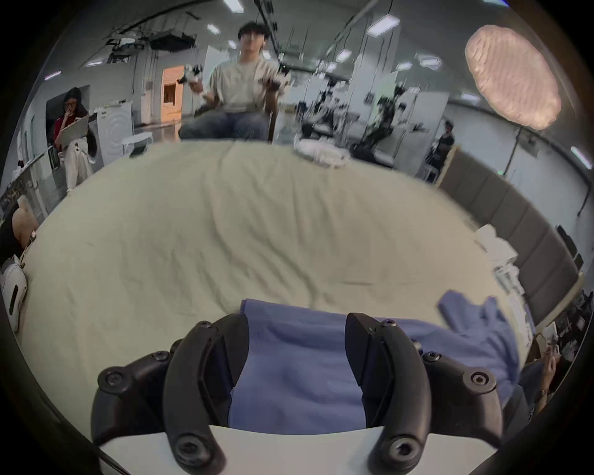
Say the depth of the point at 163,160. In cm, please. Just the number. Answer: 46.2
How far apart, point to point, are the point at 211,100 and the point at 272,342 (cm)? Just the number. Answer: 139.6
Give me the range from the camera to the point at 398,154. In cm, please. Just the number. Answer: 281.4
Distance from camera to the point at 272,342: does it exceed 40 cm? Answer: No.
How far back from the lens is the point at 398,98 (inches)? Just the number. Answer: 66.0
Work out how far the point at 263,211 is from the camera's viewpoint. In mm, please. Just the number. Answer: 320
